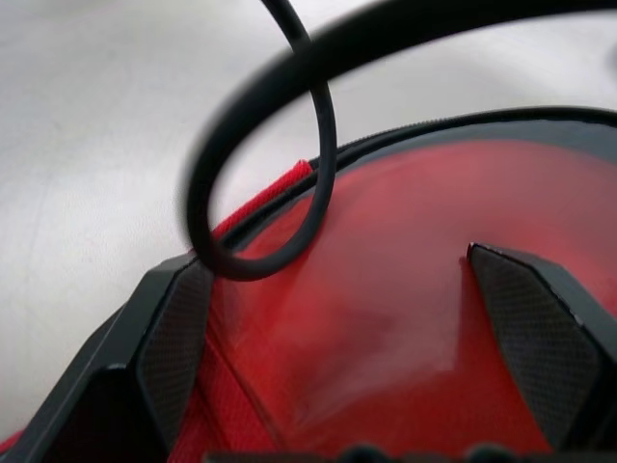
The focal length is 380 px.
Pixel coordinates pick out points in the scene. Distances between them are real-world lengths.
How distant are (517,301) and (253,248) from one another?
6.3cm

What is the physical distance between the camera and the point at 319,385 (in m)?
0.087

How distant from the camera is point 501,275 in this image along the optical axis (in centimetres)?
8.7

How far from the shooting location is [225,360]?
0.286 feet

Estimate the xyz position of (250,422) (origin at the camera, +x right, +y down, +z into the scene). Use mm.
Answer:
(-11, 41, 81)

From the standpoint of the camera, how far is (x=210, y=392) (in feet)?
0.276

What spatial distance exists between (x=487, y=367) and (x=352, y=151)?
0.231ft

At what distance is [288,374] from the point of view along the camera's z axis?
0.088 m

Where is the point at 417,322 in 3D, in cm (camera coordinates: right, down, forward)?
(2.9, 2.4, 9.7)

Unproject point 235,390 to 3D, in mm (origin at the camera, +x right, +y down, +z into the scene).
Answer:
(-15, 36, 85)

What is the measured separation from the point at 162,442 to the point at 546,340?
2.86 inches

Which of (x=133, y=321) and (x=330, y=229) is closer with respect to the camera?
(x=133, y=321)

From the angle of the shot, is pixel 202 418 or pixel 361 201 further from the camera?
pixel 361 201

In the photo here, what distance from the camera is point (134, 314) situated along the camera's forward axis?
0.066 m

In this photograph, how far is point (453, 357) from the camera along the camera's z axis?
0.092m

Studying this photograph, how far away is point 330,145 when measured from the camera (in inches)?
4.39

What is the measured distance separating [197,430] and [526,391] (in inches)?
2.70

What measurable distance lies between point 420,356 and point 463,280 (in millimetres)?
25

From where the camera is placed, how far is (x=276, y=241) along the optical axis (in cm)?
10.3

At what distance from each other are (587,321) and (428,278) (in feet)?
0.139

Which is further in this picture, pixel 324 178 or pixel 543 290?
pixel 324 178
